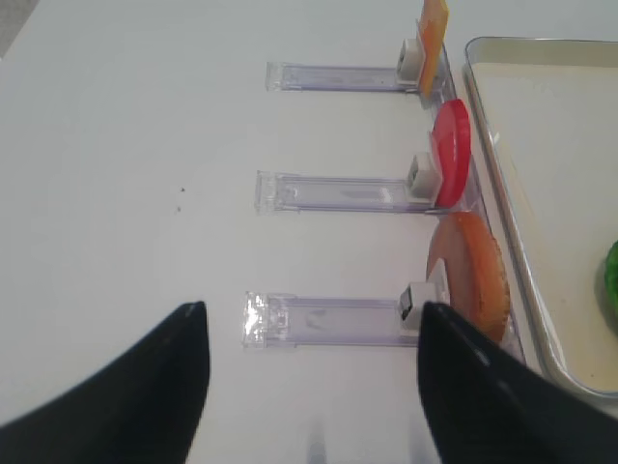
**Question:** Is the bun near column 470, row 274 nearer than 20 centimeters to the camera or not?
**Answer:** No

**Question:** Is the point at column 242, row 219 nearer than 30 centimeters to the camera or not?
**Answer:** No

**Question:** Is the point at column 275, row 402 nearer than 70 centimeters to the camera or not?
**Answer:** Yes

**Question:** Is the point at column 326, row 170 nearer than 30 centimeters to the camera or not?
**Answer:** No

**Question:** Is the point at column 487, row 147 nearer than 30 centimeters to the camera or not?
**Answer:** No

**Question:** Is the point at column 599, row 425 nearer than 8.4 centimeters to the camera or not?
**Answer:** Yes

